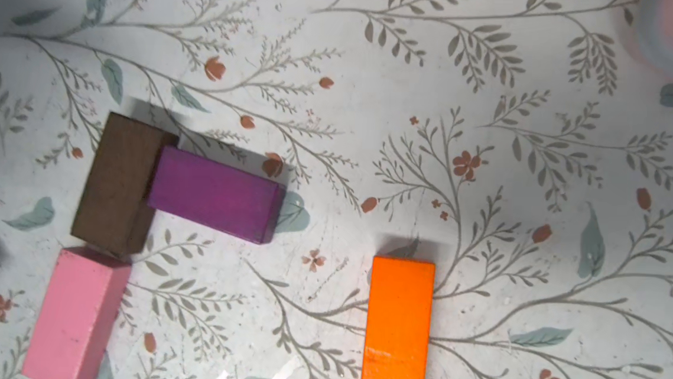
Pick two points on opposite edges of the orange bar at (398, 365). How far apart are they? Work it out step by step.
True span ≈ 2.9 cm
Edges: (362, 361), (425, 368)
Apparent span = √((425 − 362)² + (368 − 361)²) = 63 px
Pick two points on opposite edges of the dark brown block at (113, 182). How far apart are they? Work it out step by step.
True span ≈ 3.1 cm
Edges: (89, 174), (147, 194)
Apparent span = √((147 − 89)² + (194 − 174)²) = 61 px
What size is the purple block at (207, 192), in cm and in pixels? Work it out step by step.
True span ≈ 6.2 cm
Edges: (155, 175), (277, 216)
Apparent span = √((277 − 155)² + (216 − 175)²) = 129 px
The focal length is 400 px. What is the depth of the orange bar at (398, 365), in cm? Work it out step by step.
Distance = focal length × true span / apparent span = 400 × 2.9 / 63 = 18.4 cm
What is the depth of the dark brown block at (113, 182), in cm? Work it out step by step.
Distance = focal length × true span / apparent span = 400 × 3.1 / 61 = 20.3 cm
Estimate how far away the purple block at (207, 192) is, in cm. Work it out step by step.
Distance = focal length × true span / apparent span = 400 × 6.2 / 129 = 19.2 cm
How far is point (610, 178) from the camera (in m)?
0.194
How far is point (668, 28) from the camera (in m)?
0.161
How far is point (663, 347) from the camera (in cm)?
18.9
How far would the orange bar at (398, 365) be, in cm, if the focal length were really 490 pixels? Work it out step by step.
Distance = focal length × true span / apparent span = 490 × 2.9 / 63 = 22.6 cm
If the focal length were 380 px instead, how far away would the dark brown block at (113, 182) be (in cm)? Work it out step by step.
Distance = focal length × true span / apparent span = 380 × 3.1 / 61 = 19.3 cm
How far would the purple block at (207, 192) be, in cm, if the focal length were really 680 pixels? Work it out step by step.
Distance = focal length × true span / apparent span = 680 × 6.2 / 129 = 32.7 cm
